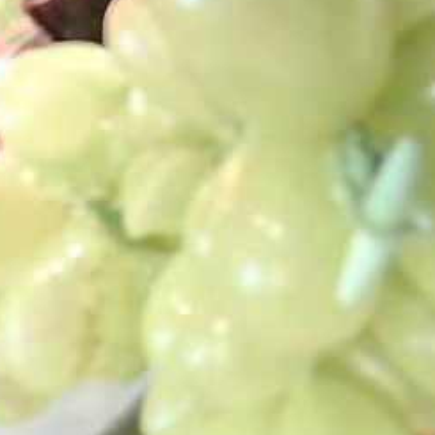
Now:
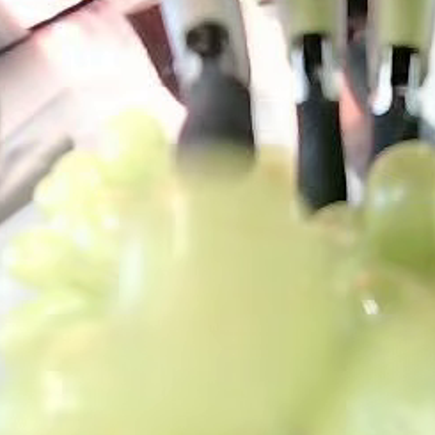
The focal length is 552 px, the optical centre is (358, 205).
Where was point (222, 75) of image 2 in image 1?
moved
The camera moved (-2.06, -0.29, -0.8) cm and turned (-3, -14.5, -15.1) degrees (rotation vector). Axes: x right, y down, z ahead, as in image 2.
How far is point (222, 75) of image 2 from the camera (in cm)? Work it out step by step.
Same point in image 1: it moved, so can't triangulate
Depth by eye ≈ 9.6 cm
